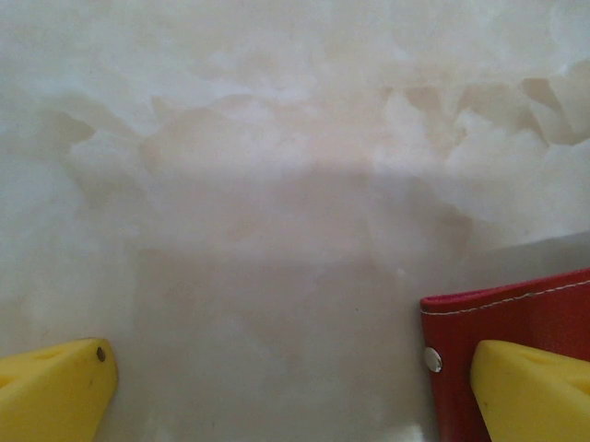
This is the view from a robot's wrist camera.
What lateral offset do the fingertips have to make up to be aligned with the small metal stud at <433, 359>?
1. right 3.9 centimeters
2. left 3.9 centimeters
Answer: 1. right 3.9 centimeters
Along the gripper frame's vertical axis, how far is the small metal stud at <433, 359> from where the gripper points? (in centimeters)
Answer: Down 0.4 centimeters.
